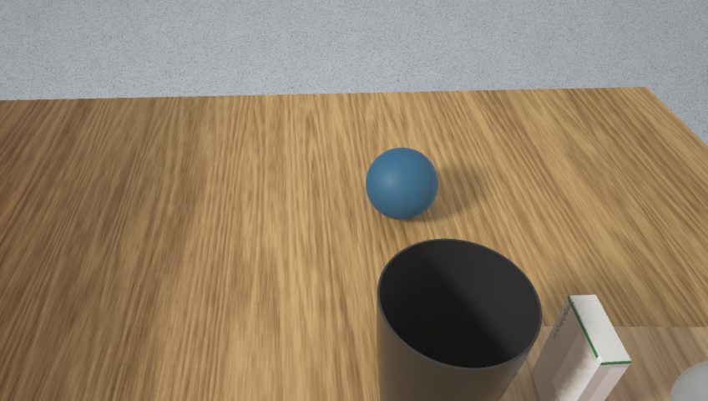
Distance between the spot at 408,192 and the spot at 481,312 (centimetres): 12.4 cm
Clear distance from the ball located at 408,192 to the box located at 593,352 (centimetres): 13.4 cm
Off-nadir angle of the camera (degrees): 49°
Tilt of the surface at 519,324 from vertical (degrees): 4°
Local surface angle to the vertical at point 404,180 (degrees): 43°
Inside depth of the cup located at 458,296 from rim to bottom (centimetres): 9.4 cm
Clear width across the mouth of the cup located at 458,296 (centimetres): 7.1 cm
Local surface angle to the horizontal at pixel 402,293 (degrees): 86°
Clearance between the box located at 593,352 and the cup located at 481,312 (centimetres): 3.1 cm
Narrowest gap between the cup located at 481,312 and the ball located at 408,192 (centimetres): 10.8 cm
